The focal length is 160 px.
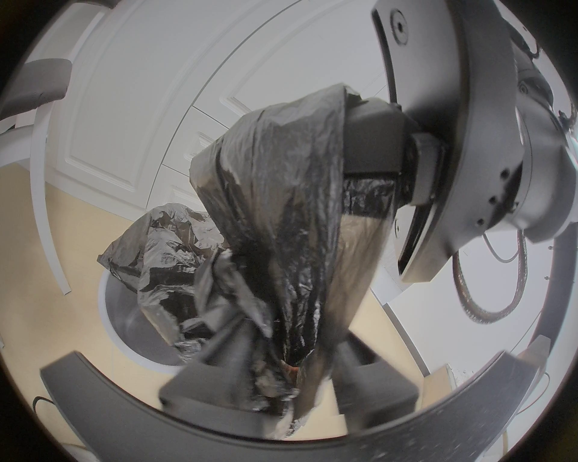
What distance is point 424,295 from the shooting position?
1431 millimetres

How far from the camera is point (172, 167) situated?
0.371m

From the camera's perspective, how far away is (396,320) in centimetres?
153.2

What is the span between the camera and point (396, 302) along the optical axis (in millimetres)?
1630

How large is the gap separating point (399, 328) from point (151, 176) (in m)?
2.492

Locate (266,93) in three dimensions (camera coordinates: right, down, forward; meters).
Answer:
(-0.059, -0.369, 0.332)

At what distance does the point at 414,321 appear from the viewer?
54.59 inches

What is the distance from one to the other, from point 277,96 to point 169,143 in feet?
1.062

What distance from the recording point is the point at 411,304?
1.495m

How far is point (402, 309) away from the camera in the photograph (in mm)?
1539

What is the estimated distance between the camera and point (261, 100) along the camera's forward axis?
13.44 inches

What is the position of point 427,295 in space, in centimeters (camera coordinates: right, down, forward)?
(167.1, 76.7, 140.5)

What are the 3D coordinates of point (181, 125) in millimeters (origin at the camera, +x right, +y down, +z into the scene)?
(-279, -278, 309)

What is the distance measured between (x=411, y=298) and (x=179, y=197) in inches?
92.88

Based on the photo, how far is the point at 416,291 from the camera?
151.0 cm

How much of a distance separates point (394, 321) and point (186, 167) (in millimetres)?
2381
